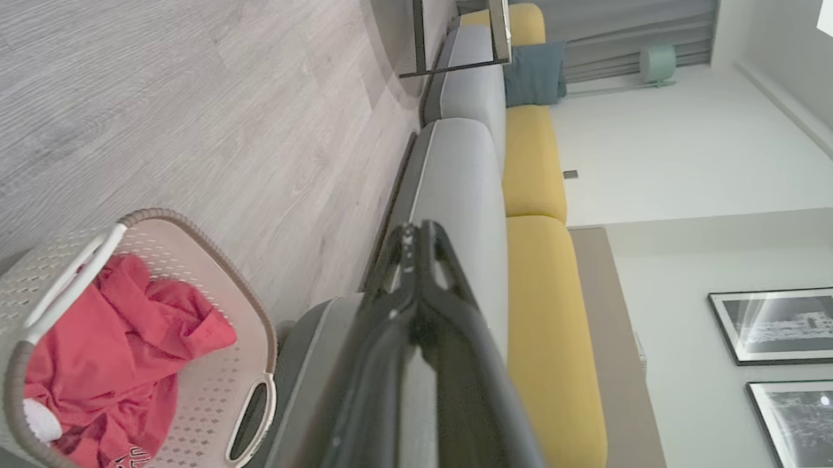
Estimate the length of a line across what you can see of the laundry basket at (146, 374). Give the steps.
Physical span ≈ 31.3 cm
Edges: (8, 270), (252, 455)
Span in pixels = √((252 - 8)² + (455 - 270)²) = 306 px
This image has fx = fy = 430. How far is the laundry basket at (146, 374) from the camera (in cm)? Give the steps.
Distance = focal length · physical span / span in pixels = 430 · 31.3 / 306 = 44.0 cm
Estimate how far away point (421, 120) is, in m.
2.119
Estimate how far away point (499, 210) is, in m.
1.643
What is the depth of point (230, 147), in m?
0.750
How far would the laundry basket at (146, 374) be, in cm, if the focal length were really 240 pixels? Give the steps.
Distance = focal length · physical span / span in pixels = 240 · 31.3 / 306 = 24.5 cm
